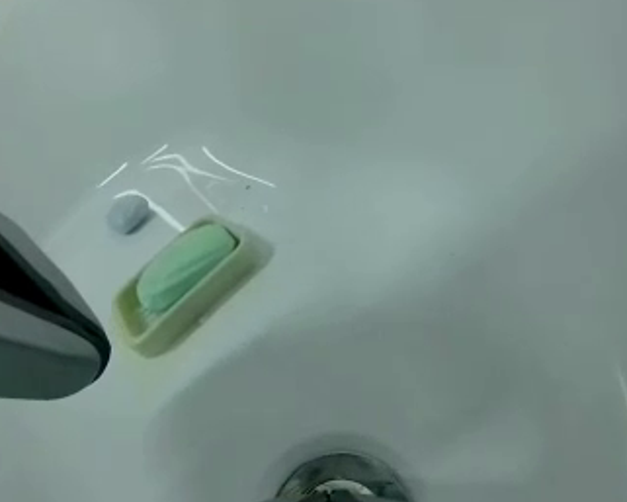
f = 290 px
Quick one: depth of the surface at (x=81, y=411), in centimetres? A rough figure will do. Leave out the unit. 20
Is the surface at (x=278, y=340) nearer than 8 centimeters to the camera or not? Nope
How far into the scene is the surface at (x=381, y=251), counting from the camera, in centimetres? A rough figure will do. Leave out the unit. 19
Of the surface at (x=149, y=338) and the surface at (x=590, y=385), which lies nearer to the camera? surface at (x=590, y=385)
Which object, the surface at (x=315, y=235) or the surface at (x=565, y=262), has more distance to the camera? surface at (x=315, y=235)
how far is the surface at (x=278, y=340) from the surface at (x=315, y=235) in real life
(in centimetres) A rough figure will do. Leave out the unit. 8
